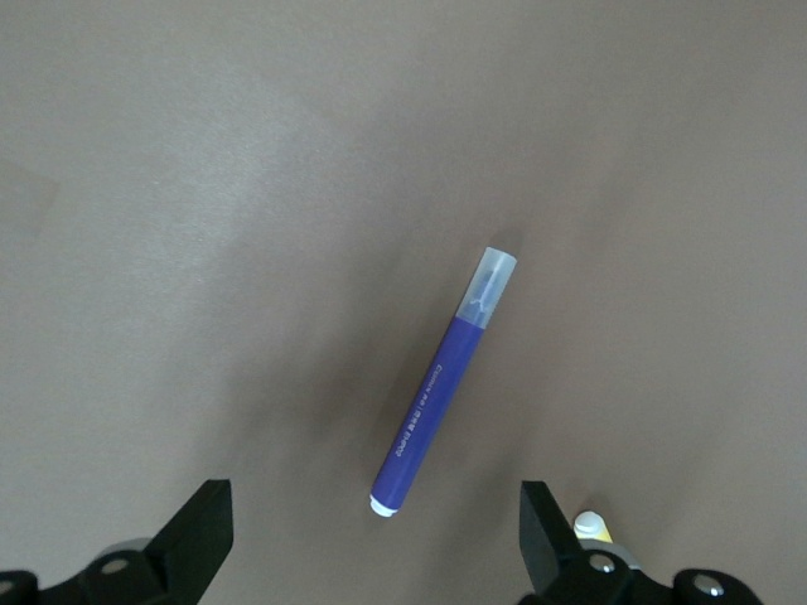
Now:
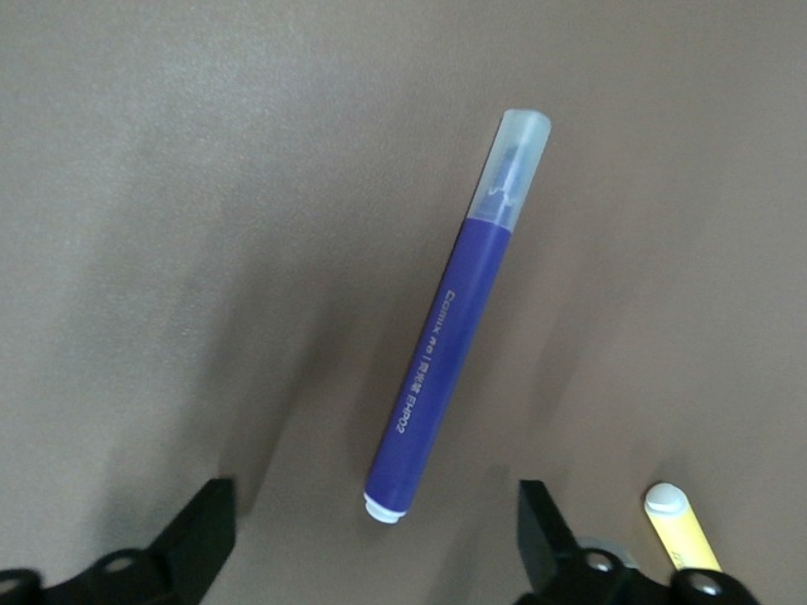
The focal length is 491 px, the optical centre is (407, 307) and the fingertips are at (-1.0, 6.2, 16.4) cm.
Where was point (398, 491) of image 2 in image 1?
[394, 495]
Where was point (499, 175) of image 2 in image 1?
[478, 291]
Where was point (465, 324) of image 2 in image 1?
[449, 386]
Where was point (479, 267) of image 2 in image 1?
[460, 351]
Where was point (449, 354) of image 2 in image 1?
[437, 405]
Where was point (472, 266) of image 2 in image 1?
[455, 350]
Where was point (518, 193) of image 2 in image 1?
[490, 304]
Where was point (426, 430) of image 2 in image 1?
[417, 454]
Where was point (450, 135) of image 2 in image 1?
[448, 260]
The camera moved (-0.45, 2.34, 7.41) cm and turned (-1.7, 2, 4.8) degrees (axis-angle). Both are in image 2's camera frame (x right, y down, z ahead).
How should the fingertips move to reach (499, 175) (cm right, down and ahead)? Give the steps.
Same point in image 1: (478, 291)
Lens distortion: small
Corrected for the turn = (478, 291) rotated by (1.7, -2, -4.8) degrees = (459, 271)
Disparity in y = 271 − 175 = 96 px
Pixels from centre = 271 − 307 = -36 px
Depth = (focal length × move down − pixels from centre × move ahead) / disparity = (491 × 2.34 − (-36) × 7.41) / 96 = (1148.94 − (-266.76)) / 96 = 1415.7 / 96 = 14.7 cm
Right of the camera = (x − centre x) × depth / focal length = (499 − 407) × 14.7 / 491 = 2.8 cm
Down from the camera = (y − centre y) × depth / focal length = (175 − 307) × 14.7 / 491 = -4.0 cm
Offset = (right, down, depth) − fingertips = (2.8, -4.0, 14.7) − (-1.0, 6.2, 16.4) = (3.8, -10.2, -1.7) cm
Between the fingers? no
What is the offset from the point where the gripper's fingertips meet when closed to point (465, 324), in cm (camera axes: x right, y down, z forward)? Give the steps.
Same point in image 1: (449, 386)
Lens distortion: small
Corrected for the turn = (449, 386) rotated by (1.7, -2, -4.8) degrees = (437, 368)
Disparity in y = 368 − 324 = 44 px
Pixels from centre = 368 − 307 = 61 px
Depth = (focal length × move down − pixels from centre × move ahead) / disparity = (491 × 2.34 − 61 × 7.41) / 44 = (1148.94 − 452.01) / 44 = 696.93 / 44 = 15.8 cm
Right of the camera = (x − centre x) × depth / focal length = (465 − 407) × 15.8 / 491 = 1.9 cm
Down from the camera = (y − centre y) × depth / focal length = (324 − 307) × 15.8 / 491 = 0.5 cm
Offset = (right, down, depth) − fingertips = (1.9, 0.5, 15.8) − (-1.0, 6.2, 16.4) = (2.9, -5.7, -0.6) cm
Between the fingers? no
